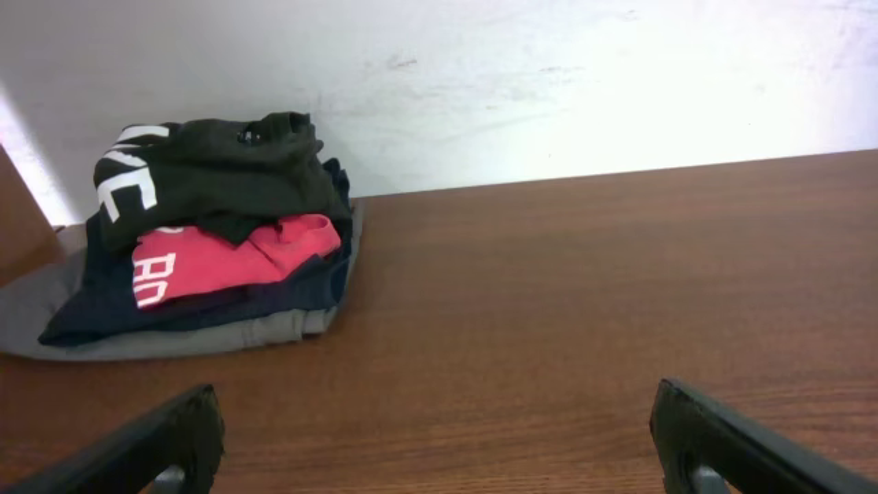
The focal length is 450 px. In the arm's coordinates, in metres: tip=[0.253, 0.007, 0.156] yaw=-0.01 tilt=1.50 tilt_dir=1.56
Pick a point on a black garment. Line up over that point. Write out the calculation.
Black garment: pixel (229, 176)
Spot straight below the gripper: below the picture
Offset right in the picture ≈ -0.184 m
Offset up in the picture ≈ 0.294 m
Picture right, in the arm's axes = (cos(yaw), sin(yaw)) = (cos(-0.01), sin(-0.01)) = (1.000, -0.010)
Picture up, in the arm's axes = (-sin(yaw), cos(yaw)) = (0.010, 1.000)
Move = offset right * picture right + offset up * picture up = -0.184 * (1.000, -0.010) + 0.294 * (0.010, 1.000) = (-0.181, 0.296) m
Goal = tip + move = (0.253, 0.007) + (-0.181, 0.296) = (0.072, 0.303) m
Length of the move = sqrt((-0.181)^2 + 0.296^2) = 0.347 m
Lined up already (within 0.02 m)? 0.347 >= 0.02, so no
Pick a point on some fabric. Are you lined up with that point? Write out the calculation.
Fabric: pixel (190, 262)
Spot straight below the gripper: below the picture
Offset right in the picture ≈ -0.210 m
Offset up in the picture ≈ 0.239 m
Picture right, in the arm's axes = (cos(yaw), sin(yaw)) = (cos(-0.01), sin(-0.01)) = (1.000, -0.010)
Picture up, in the arm's axes = (-sin(yaw), cos(yaw)) = (0.010, 1.000)
Move = offset right * picture right + offset up * picture up = -0.210 * (1.000, -0.010) + 0.239 * (0.010, 1.000) = (-0.208, 0.241) m
Goal = tip + move = (0.253, 0.007) + (-0.208, 0.241) = (0.045, 0.248) m
Length of the move = sqrt((-0.208)^2 + 0.241^2) = 0.318 m
Lined up (within 0.02 m)? 0.318 >= 0.02, so no
